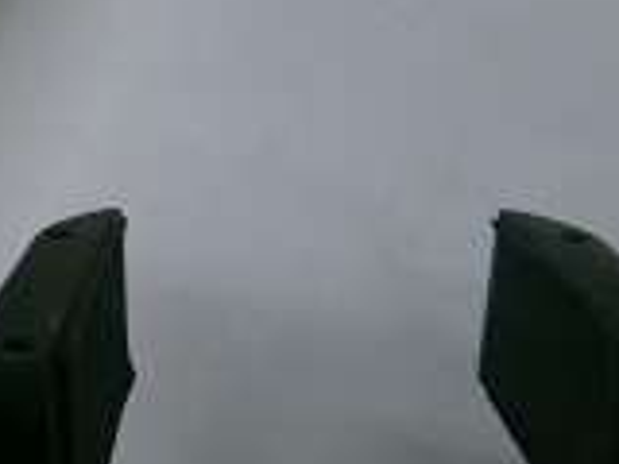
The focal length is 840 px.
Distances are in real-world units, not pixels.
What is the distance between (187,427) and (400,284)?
0.043m

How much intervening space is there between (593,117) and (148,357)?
0.094 meters

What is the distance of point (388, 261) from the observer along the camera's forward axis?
145 mm

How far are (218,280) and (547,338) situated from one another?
0.225ft

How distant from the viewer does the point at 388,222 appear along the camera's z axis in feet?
0.492

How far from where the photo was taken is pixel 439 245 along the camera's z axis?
0.147 metres

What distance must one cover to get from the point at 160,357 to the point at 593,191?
3.20 inches

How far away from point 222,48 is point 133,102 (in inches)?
0.92

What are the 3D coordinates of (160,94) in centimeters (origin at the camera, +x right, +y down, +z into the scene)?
(-3.1, -2.8, 17.1)

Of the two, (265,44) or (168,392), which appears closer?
(168,392)

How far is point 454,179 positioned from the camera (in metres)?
0.155

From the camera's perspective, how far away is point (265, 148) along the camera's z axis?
0.529 feet

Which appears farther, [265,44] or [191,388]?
[265,44]

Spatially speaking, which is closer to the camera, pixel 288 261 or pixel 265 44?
pixel 288 261

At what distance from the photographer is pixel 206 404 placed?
12.9cm

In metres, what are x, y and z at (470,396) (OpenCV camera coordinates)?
(0.024, 0.025, 0.130)

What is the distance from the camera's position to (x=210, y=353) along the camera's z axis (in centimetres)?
13.5

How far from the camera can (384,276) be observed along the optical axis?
143 millimetres

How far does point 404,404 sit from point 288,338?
0.070 feet

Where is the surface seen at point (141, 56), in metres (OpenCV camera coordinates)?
(-0.036, -0.038, 0.178)

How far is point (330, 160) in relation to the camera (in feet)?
0.522
